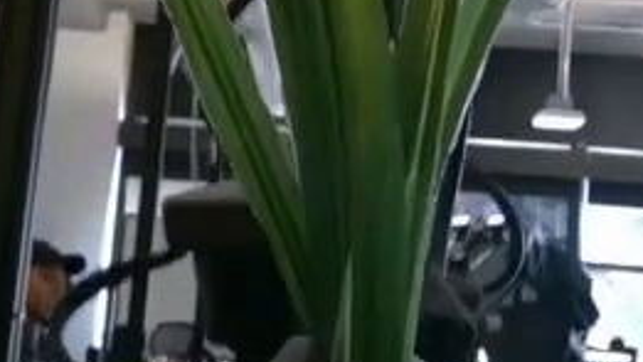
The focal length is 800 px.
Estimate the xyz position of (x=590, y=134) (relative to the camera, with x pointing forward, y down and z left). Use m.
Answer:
(4.515, -0.251, -1.480)

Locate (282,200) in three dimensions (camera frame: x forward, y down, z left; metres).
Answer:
(0.091, 0.002, 0.005)

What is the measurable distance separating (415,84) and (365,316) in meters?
0.025

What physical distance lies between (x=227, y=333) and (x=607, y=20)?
4.106 metres

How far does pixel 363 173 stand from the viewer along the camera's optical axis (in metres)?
0.083

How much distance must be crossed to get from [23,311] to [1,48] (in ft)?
0.595

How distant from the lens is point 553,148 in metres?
4.518

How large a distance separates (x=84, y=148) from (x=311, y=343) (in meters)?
4.374

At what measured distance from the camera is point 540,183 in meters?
4.479

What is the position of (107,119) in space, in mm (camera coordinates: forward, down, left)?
(4351, -332, 1178)

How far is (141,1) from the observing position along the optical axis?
455.8 cm

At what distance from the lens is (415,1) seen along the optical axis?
0.283ft

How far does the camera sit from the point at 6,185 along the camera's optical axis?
52.4cm

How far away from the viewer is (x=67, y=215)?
13.643 ft

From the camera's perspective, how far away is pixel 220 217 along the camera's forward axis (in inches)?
11.30

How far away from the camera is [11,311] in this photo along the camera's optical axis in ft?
1.667
